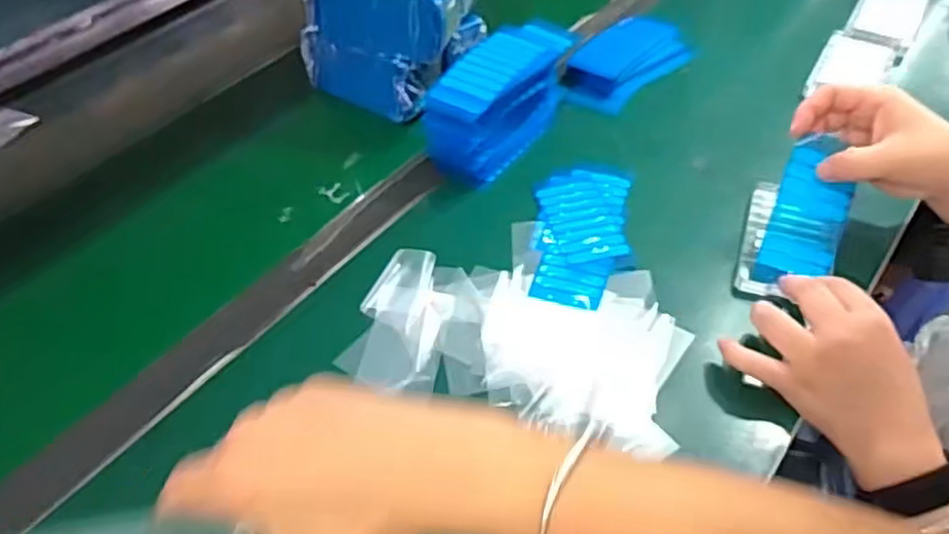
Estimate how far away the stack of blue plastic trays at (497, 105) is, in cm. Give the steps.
Edges: (434, 163), (566, 31)
Physical size: about 16.7 cm
Size in the image = sqrt((566 - 434)^2 + (163 - 31)^2) = 187 px
Focal length: about 710 px
Distance from the camera = focal length * physical size / size in the image = 710 * 16.7 / 187 = 63.4 cm
